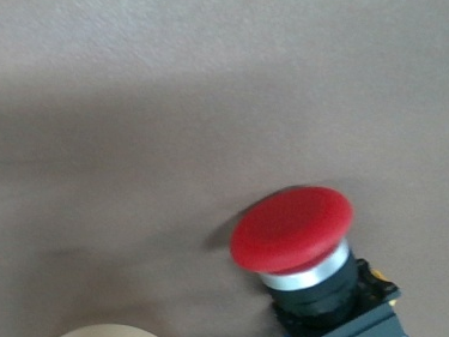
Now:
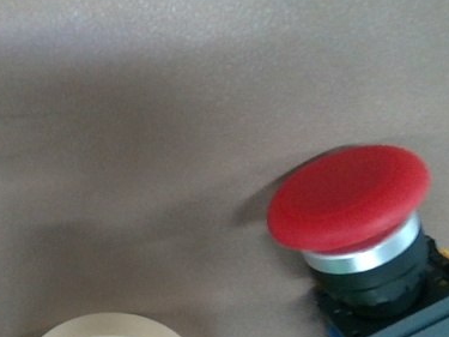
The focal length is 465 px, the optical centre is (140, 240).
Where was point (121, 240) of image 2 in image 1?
[111, 263]
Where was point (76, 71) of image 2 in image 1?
[74, 126]
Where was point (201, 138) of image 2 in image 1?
[177, 179]
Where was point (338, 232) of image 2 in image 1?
[283, 256]
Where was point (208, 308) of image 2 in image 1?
[185, 320]
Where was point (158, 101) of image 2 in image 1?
[141, 150]
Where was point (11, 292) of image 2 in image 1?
[17, 307]
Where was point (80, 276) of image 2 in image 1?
[76, 293]
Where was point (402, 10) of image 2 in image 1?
[334, 80]
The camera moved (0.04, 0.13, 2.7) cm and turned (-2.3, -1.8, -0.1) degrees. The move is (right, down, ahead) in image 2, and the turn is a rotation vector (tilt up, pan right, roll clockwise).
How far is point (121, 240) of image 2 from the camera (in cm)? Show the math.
In image 1: (111, 263)
Lens distortion: small
With the camera's turn undone = (111, 263) rotated by (2.3, 1.8, 0.1) degrees = (126, 244)
Shift in x = 126 - 121 = 5 px, too small to triangulate
Depth ≈ 13.7 cm
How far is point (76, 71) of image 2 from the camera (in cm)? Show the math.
In image 1: (74, 126)
Lens distortion: small
With the camera's turn undone = (74, 126) rotated by (2.3, 1.8, 0.1) degrees = (88, 106)
Shift in y = 106 - 71 = 35 px
Pixels from centre = 106 - 240 = -134 px
Depth = (focal length · move down - pixels from centre · move ahead) / shift = (465 · 0.13 - (-134) · 2.7) / 35 = (60.45 - (-361.8)) / 35 = 422.25 / 35 = 12.1 cm
